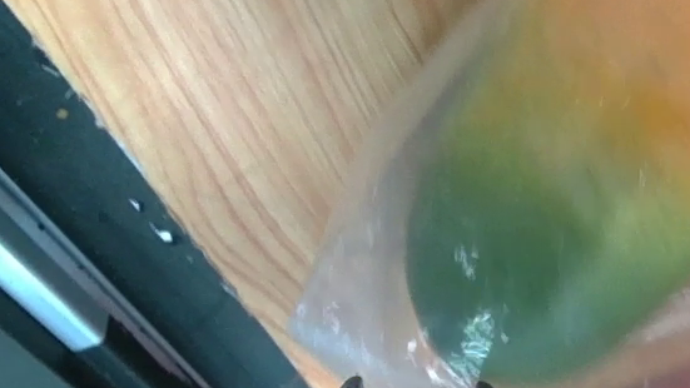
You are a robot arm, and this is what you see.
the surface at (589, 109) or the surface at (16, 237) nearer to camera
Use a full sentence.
Between the surface at (16, 237) and the surface at (589, 109), the nearer to the camera turns out to be the surface at (589, 109).
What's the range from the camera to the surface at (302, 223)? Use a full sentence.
The distance from the camera to the surface at (302, 223) is 20.2 centimeters.
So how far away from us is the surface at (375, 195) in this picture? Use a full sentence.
The surface at (375, 195) sits 19.0 centimeters from the camera.
